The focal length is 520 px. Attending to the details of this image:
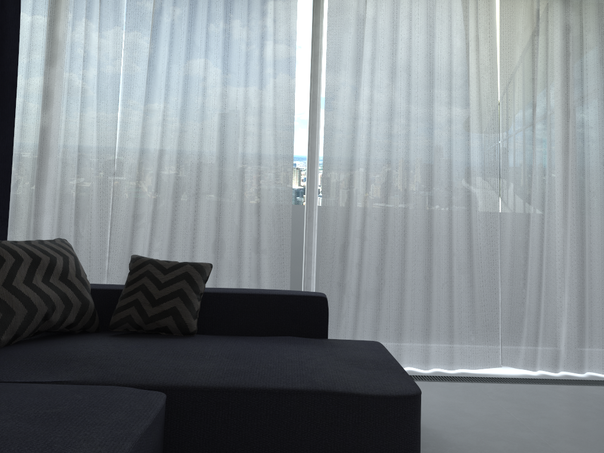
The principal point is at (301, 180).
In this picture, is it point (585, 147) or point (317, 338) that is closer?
point (317, 338)

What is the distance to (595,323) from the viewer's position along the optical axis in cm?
322

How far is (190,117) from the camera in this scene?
10.8ft

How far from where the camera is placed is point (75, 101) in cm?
329

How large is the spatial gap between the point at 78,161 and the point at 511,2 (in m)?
2.92

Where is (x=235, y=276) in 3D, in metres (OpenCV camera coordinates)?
(-0.41, 0.60, 3.20)

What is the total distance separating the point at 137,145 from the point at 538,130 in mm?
2555

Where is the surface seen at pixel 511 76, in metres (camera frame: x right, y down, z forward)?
(1.33, -0.66, 3.32)

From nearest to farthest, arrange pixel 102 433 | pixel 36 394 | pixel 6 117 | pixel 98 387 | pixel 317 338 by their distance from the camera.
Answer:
pixel 102 433
pixel 36 394
pixel 98 387
pixel 317 338
pixel 6 117

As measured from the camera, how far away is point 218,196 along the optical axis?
321cm

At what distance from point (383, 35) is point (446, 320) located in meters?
1.83

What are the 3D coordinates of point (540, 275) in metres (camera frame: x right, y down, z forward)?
(1.46, 0.59, 3.20)

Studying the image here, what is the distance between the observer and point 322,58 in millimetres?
3524

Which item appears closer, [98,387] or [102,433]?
[102,433]

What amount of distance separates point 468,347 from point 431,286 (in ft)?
1.42

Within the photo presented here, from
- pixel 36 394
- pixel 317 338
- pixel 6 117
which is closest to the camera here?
pixel 36 394

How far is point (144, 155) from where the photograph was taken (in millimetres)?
3208

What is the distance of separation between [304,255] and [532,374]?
5.09ft

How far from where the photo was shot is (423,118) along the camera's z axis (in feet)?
10.8

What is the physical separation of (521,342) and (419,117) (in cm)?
151

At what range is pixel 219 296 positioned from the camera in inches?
100

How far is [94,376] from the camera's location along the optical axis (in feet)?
5.67

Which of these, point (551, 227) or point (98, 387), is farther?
point (551, 227)
